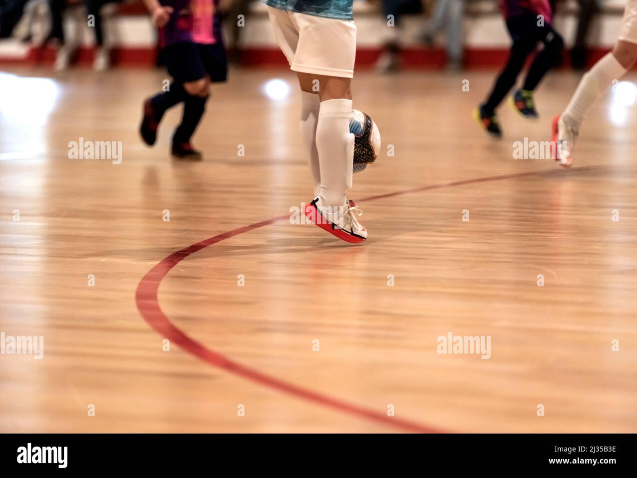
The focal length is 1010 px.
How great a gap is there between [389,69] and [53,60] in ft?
17.6

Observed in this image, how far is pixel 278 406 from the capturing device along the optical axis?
2055 mm

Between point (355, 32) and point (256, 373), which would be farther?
point (355, 32)

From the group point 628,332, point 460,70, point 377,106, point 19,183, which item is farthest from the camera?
point 460,70

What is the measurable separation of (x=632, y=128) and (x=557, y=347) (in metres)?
5.03

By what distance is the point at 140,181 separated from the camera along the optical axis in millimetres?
5061

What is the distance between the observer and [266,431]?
6.35 ft

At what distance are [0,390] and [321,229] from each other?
6.20 feet

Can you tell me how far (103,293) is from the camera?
2.91m

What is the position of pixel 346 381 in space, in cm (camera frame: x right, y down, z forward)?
(6, 31, 221)

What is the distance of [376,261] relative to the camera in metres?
3.36

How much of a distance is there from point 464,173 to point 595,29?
8.62 metres

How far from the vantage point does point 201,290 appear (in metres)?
2.96

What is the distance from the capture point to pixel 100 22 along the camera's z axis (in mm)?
14236

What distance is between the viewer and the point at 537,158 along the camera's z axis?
19.2ft

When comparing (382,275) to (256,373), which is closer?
(256,373)

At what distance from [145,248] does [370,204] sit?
1.28m

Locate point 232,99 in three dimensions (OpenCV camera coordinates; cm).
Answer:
(-82, -133, 962)

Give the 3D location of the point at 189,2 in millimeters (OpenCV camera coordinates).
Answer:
(-701, -1291, 5499)

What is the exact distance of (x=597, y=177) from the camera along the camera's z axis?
5.08 metres

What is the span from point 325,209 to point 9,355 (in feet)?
4.65

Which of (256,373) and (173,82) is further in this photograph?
(173,82)

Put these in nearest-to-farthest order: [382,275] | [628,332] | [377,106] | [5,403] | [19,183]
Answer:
[5,403]
[628,332]
[382,275]
[19,183]
[377,106]
